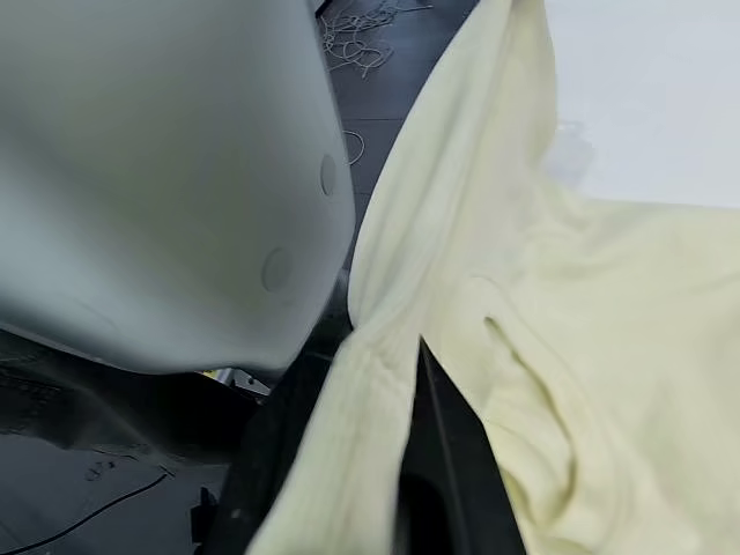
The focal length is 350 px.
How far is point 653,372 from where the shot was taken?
0.167 metres

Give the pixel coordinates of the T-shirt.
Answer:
(544, 347)

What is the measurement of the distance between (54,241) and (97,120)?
28 mm

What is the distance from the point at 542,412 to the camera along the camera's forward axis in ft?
0.492

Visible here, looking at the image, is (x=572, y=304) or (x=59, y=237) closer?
(x=59, y=237)

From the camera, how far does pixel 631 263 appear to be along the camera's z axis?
0.198 metres

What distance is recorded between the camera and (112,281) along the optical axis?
0.089m

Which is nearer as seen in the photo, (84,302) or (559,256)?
(84,302)

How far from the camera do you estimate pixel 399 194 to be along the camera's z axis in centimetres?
9.2

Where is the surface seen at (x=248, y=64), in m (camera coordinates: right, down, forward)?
(-0.035, -0.067, 0.101)

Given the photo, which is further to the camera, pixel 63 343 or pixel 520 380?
pixel 520 380

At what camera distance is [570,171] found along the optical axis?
0.261m

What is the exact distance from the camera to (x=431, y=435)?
6.0cm

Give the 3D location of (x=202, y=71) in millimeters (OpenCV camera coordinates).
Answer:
(-43, -58, 90)

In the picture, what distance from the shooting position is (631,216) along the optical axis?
0.690 ft

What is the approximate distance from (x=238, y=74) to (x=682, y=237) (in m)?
0.238

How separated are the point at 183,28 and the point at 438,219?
7.7 cm

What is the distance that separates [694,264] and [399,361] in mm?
214
